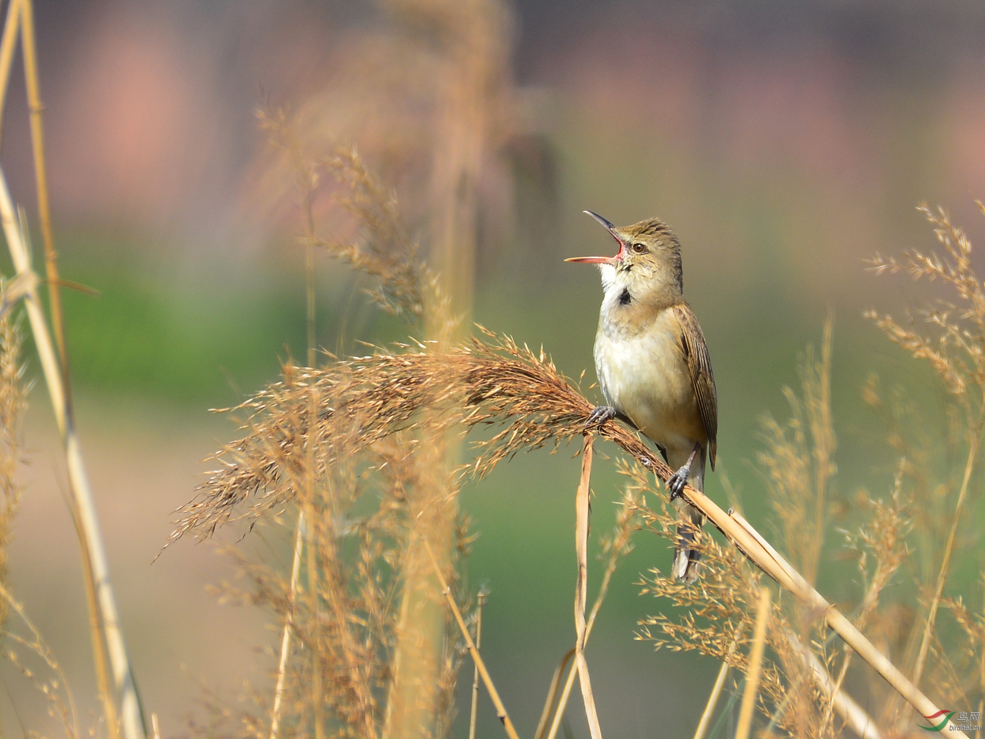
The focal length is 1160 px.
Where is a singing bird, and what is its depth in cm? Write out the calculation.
Location: (657, 365)
Endpoints: (627, 225), (695, 577)
Size in the image = sqrt((695 - 627)^2 + (577 - 225)^2) = 359 px
True size ≈ 16.5 cm
Distance from the camera = focal length * true size / size in the image = 1160 * 16.5 / 359 = 53.3 cm
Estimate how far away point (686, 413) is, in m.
0.539
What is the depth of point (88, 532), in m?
0.320
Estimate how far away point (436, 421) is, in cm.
33.6
